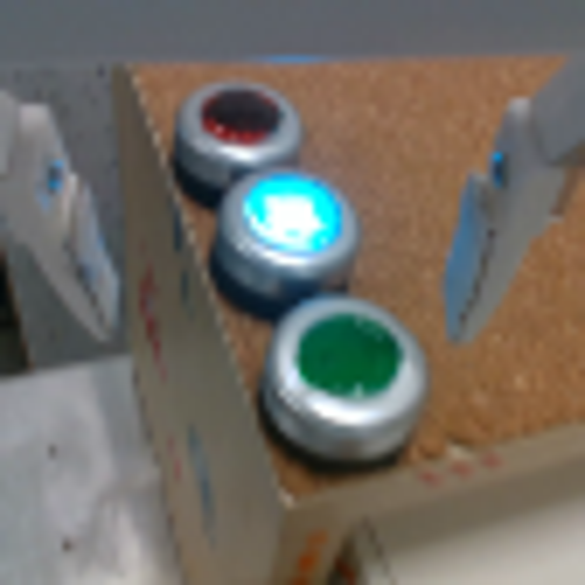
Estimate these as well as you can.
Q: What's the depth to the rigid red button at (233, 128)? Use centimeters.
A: 37.7 centimeters
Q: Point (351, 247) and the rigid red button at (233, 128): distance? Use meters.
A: 0.096 meters
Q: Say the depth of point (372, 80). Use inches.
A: 19.4 inches
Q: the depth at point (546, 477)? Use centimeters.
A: 36.4 centimeters
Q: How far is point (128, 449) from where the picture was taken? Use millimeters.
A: 776 millimeters
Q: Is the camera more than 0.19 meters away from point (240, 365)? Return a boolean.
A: true
